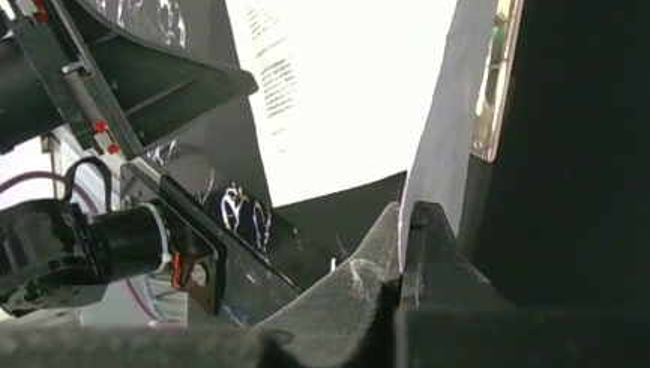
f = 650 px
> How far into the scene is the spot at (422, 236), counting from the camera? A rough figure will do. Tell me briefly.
Around 11 cm.
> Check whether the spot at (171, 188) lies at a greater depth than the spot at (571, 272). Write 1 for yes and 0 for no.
1
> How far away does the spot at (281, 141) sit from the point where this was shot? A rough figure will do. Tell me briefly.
About 46 cm from the camera.
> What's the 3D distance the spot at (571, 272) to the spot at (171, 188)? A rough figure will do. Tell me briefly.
That's roughly 41 cm.
